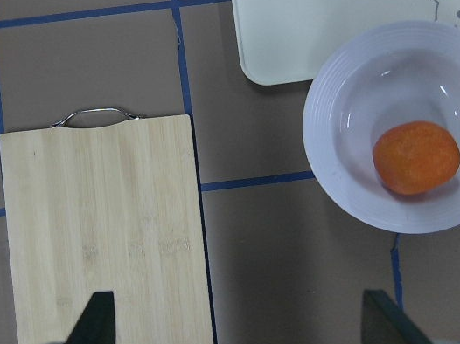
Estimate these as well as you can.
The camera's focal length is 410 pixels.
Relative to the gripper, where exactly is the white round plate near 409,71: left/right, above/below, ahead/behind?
right: 22.1 centimetres, up: 12.0 centimetres, forward: 32.0 centimetres
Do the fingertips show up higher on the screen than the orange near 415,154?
no
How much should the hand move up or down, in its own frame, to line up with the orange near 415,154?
up: 3.0 centimetres
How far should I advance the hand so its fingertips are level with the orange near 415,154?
25.7 centimetres
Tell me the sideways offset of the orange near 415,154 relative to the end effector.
right: 20.1 centimetres
